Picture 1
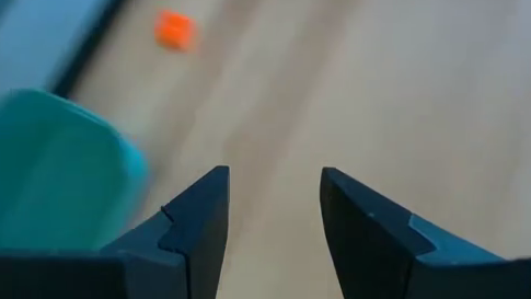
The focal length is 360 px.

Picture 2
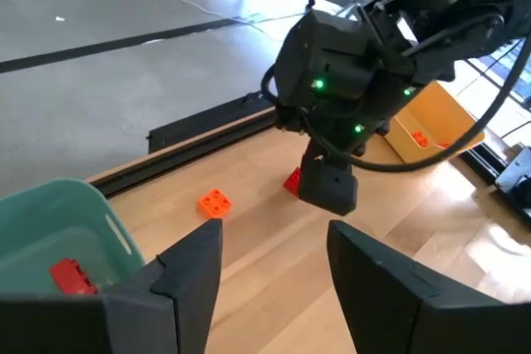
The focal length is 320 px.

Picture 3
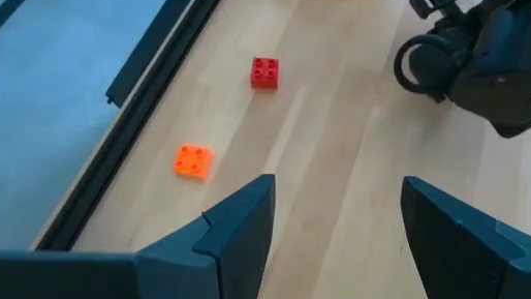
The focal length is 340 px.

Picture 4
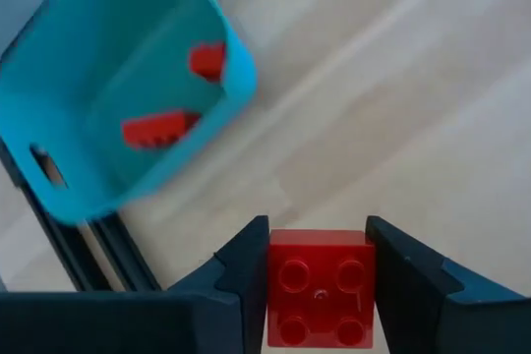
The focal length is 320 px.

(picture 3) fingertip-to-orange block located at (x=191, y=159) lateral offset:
13.7 centimeters left
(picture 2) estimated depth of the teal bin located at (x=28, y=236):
32.4 centimeters
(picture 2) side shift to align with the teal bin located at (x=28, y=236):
23.6 centimeters left
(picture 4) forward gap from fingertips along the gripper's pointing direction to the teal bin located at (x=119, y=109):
23.5 centimeters
